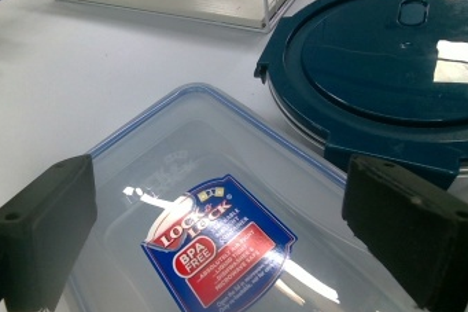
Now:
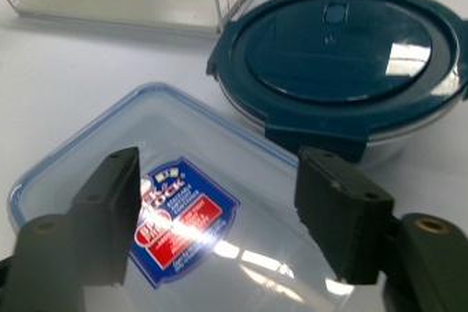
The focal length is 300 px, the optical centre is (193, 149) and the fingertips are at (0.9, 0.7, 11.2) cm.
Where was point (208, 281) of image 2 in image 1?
out of view
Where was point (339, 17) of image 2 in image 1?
[417, 17]
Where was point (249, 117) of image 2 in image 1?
[306, 133]
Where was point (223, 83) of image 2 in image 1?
[274, 89]
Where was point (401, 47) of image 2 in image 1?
out of view
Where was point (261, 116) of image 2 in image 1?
[322, 132]
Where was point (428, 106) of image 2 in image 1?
out of view
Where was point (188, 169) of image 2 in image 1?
[236, 190]
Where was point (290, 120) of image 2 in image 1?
[357, 140]
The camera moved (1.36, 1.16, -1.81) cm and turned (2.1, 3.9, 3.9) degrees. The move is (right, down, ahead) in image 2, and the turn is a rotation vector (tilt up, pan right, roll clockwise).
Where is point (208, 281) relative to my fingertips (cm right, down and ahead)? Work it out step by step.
Match in image 1: out of view, so can't triangulate
Depth ≈ 12.9 cm
Right of the camera = (x − centre x) × depth ÷ focal length = (208 − 193) × 12.9 ÷ 300 = 0.6 cm
Down from the camera = (y − centre y) × depth ÷ focal length = (281 − 149) × 12.9 ÷ 300 = 5.7 cm
From the fingertips = (right, down, depth) − fingertips = (0.6, 5.7, 12.9) − (0.9, 0.7, 11.2) = (-0.3, 5.0, 1.7) cm
Is that point where the fingertips would close? no
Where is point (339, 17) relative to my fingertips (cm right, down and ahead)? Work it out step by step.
Match in image 1: (417, 17)
Lens distortion: small
Corrected for the turn = (417, 17) rotated by (-2.1, -3.9, -3.9) degrees = (375, 22)
Shift in x = 375 − 339 = 36 px
Pixels from centre = 375 − 193 = 182 px
Depth = (focal length × move right − pixels from centre × move ahead) ÷ shift = (300 × 1.36 − 182 × (-1.81)) ÷ 36 = (408 − (-329.42)) ÷ 36 = 737.42 ÷ 36 = 20.5 cm
Right of the camera = (x − centre x) × depth ÷ focal length = (339 − 193) × 20.5 ÷ 300 = 10.0 cm
Down from the camera = (y − centre y) × depth ÷ focal length = (17 − 149) × 20.5 ÷ 300 = -9.0 cm
From the fingertips = (right, down, depth) − fingertips = (10.0, -9.0, 20.5) − (0.9, 0.7, 11.2) = (9.1, -9.7, 9.3) cm
Is that point where the fingertips would close? no
